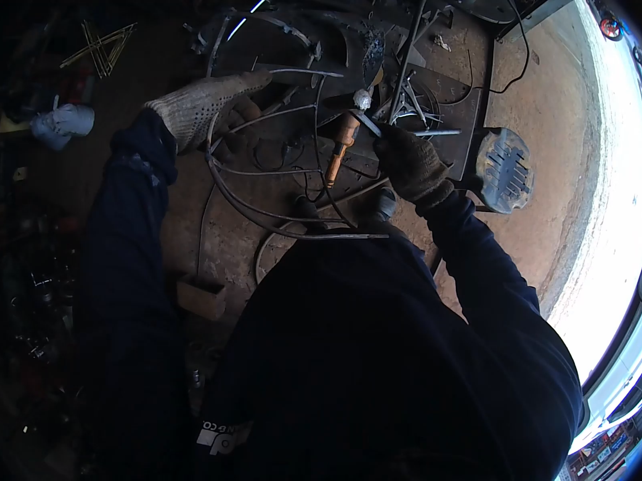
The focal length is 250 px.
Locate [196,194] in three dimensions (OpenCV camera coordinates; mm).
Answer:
(-746, -279, 1333)

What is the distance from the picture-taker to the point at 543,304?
1514 millimetres

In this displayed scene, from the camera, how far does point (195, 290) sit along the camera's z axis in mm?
1359

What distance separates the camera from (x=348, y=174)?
46.96 inches

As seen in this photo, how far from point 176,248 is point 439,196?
1.645 m

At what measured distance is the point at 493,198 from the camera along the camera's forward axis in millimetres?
733

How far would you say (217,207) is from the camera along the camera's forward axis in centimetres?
133.2

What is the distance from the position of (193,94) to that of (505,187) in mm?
979

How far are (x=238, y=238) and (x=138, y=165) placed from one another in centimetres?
124.7

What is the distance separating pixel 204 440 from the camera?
0.126 meters

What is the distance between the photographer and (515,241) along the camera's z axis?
124.7cm

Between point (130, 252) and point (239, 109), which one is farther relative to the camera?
point (239, 109)

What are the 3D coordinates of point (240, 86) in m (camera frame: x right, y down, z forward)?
(-0.083, -0.161, 0.211)

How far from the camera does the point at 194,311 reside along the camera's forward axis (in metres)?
1.312

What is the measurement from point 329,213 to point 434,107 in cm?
77.5

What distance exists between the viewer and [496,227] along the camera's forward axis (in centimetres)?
118.5

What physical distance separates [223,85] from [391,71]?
60.1cm

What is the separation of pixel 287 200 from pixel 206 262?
2.253ft

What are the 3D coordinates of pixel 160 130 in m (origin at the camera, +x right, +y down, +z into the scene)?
(-0.149, -0.105, 0.179)
